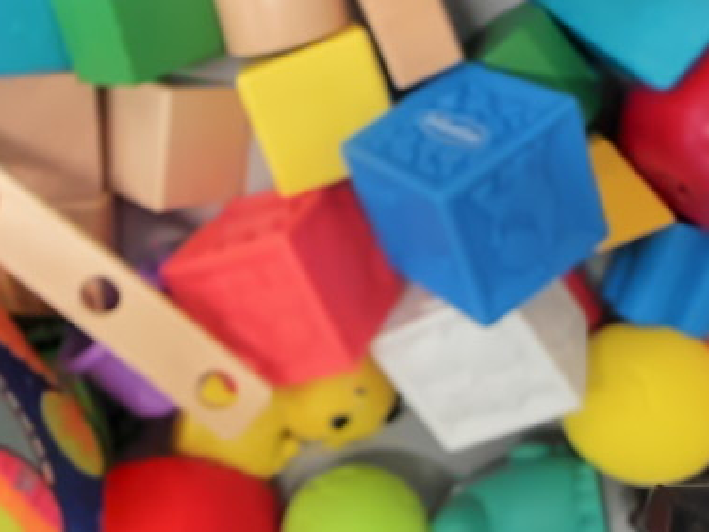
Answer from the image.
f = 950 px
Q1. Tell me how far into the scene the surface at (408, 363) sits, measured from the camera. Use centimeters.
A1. 34.1 centimeters.

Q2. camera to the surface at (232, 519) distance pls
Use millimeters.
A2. 360 millimeters.

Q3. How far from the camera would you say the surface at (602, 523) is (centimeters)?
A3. 36.3 centimeters.

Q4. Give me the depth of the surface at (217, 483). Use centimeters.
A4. 36.0 centimeters.

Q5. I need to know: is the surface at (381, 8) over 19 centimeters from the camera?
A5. Yep.

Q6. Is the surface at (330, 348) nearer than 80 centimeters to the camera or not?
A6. Yep.

